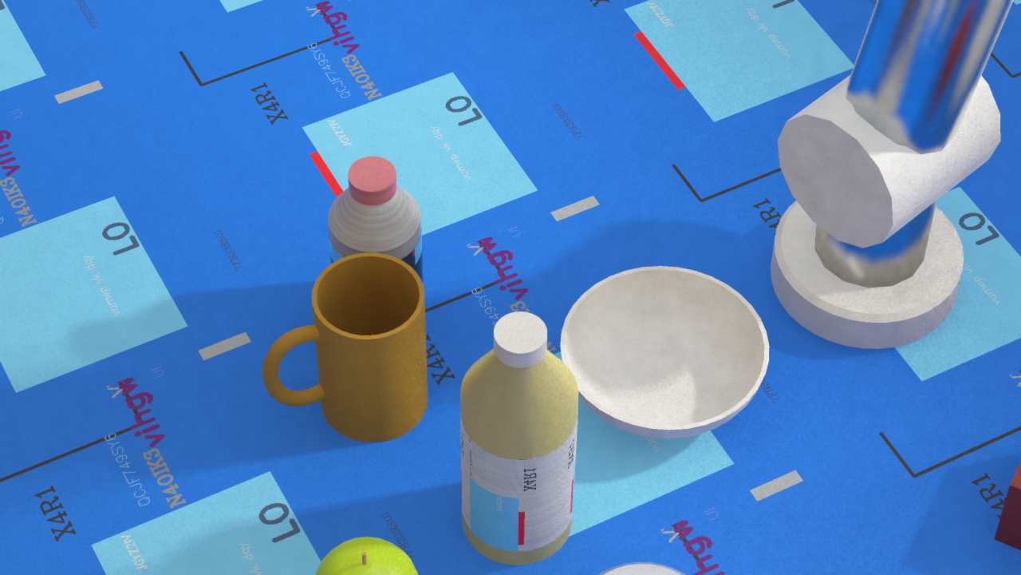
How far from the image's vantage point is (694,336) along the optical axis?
1565 millimetres

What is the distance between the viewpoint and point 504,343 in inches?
52.58

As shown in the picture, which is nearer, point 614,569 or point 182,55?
point 614,569

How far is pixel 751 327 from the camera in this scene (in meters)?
1.538

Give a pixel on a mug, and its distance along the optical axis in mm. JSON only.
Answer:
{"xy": [362, 368], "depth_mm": 1460}

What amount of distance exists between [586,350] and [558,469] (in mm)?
163

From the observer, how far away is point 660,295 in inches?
61.71

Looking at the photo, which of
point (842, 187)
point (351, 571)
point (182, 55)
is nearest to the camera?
point (351, 571)

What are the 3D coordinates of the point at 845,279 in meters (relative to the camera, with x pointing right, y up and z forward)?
(0.218, 0.005, 1.558)

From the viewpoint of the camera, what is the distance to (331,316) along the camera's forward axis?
4.936 ft

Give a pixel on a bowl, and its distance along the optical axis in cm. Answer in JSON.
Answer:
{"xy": [664, 351], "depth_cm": 156.2}

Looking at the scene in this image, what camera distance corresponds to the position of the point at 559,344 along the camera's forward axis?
157.0 cm

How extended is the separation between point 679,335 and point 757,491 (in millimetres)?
127

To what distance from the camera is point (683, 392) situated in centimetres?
154.0

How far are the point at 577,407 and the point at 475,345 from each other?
7.83 inches

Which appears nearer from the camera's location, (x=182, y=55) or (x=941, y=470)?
(x=941, y=470)

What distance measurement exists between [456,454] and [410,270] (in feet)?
0.412

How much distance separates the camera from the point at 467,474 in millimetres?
1419

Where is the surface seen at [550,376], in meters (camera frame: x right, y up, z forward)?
(0.023, -0.050, 1.359)
